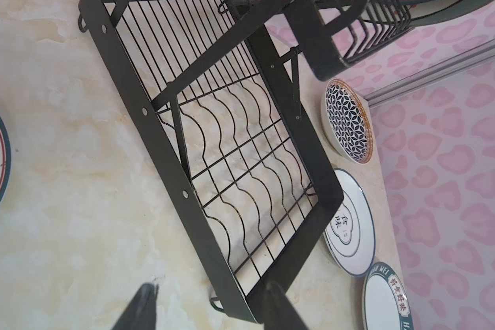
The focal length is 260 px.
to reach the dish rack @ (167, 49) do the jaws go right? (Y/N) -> N.
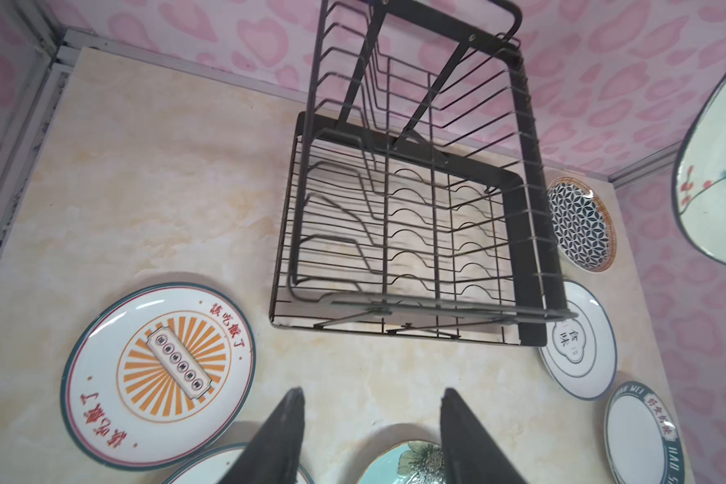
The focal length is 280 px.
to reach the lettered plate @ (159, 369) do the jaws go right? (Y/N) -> N.
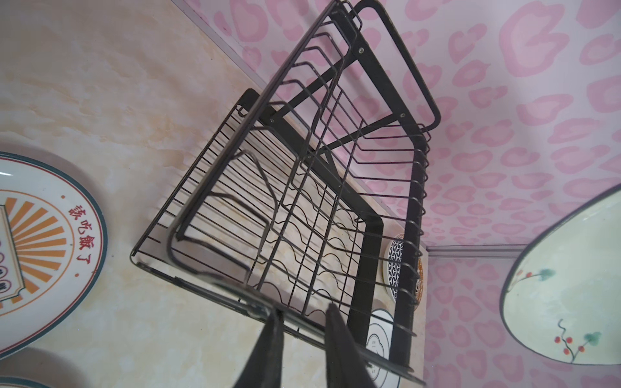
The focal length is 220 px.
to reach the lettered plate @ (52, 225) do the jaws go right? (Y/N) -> N.
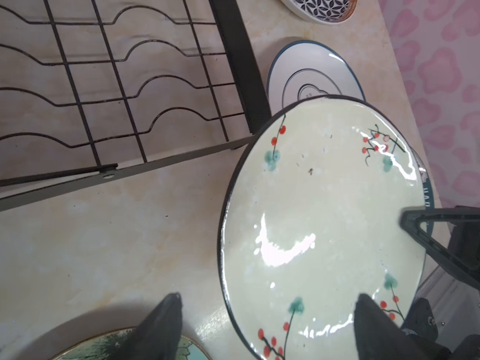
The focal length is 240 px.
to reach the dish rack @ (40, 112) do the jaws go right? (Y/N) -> N.
